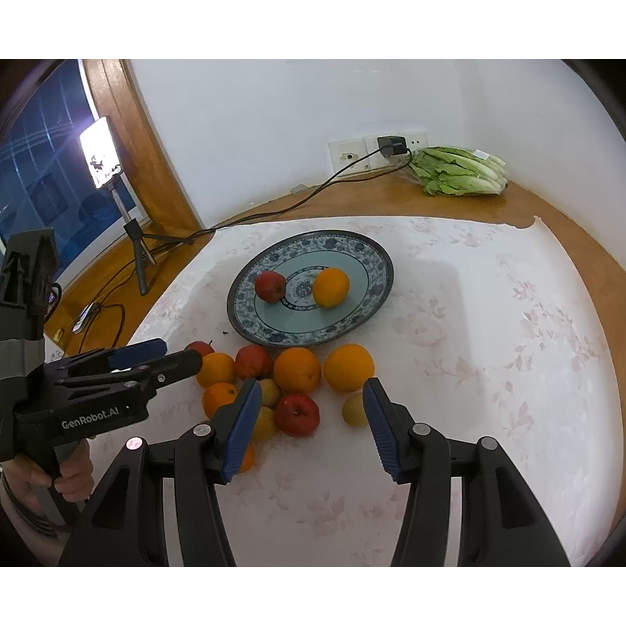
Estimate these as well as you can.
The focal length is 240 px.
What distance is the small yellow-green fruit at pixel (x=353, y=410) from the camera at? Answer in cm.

about 14.8 centimetres

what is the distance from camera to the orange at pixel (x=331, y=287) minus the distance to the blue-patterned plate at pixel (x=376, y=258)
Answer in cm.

about -3.3 centimetres

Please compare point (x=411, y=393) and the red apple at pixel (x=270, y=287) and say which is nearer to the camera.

point (x=411, y=393)

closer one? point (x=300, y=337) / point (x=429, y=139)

point (x=300, y=337)

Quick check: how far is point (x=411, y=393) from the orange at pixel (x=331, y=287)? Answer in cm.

about 11.1 centimetres

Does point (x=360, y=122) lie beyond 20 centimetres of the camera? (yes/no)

yes

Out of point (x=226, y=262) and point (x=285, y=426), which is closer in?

point (x=285, y=426)

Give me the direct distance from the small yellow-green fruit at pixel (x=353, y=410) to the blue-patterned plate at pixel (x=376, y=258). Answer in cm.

about 16.1 centimetres

